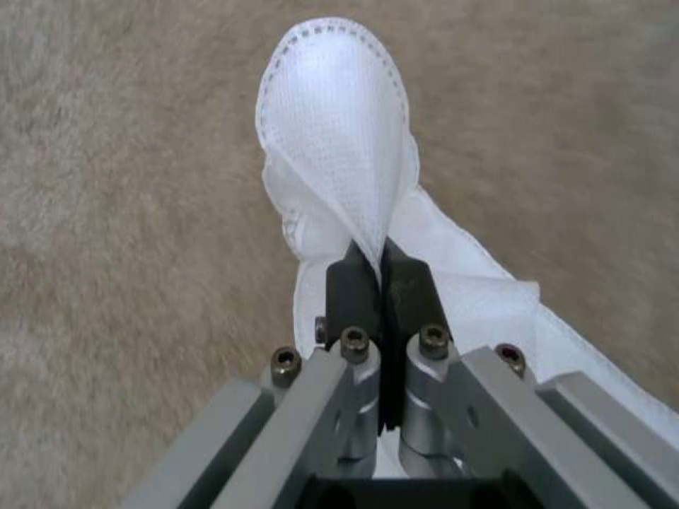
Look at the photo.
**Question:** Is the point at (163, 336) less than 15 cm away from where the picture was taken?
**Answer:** no

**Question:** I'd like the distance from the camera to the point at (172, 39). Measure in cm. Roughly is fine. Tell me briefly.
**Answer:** 21 cm, roughly.

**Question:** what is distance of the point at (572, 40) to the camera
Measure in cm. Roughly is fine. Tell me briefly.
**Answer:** 23 cm from the camera.

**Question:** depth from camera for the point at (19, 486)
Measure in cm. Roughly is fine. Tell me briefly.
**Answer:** 21 cm, roughly.

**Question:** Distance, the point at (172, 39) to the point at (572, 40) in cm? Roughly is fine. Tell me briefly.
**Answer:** About 26 cm.

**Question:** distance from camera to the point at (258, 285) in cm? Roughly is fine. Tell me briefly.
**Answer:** I'd say 22 cm.

